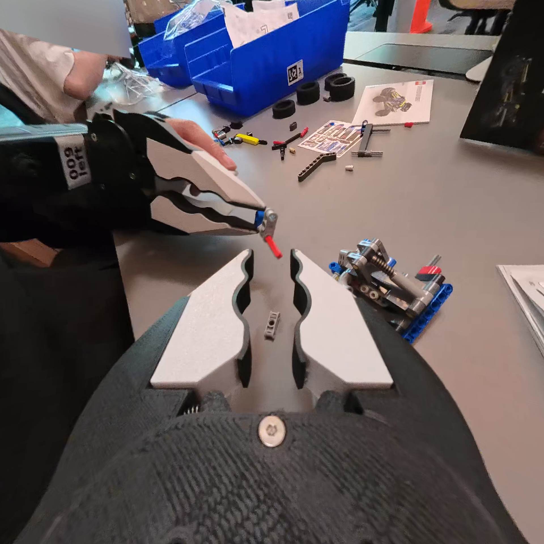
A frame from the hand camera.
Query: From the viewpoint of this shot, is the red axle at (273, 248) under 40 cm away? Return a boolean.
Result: True
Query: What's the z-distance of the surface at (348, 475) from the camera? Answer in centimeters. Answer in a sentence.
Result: Measured from the camera, the surface at (348, 475) is 4.3 cm away.
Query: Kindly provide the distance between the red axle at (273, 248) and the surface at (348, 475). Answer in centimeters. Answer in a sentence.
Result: The red axle at (273, 248) and the surface at (348, 475) sit about 14.2 cm from each other.
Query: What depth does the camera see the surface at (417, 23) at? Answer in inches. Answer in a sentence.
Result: In this image, the depth of the surface at (417, 23) is roughly 87.1 in.
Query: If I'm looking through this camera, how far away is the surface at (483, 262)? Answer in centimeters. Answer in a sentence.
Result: The depth of the surface at (483, 262) is 18.9 cm.
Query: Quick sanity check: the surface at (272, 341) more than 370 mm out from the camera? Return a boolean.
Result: False
